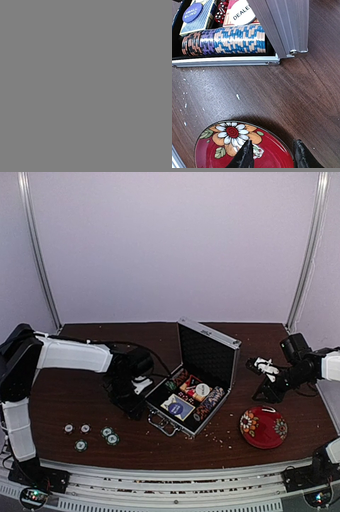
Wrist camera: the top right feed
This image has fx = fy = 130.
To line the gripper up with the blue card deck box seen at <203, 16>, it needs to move 12.0 cm left.
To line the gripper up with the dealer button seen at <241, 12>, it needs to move 4.5 cm left.
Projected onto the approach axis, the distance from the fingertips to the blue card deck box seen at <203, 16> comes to 14.3 cm.
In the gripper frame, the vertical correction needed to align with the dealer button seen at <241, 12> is 11.0 cm up.
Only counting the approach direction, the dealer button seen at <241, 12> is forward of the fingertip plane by 12.3 cm.
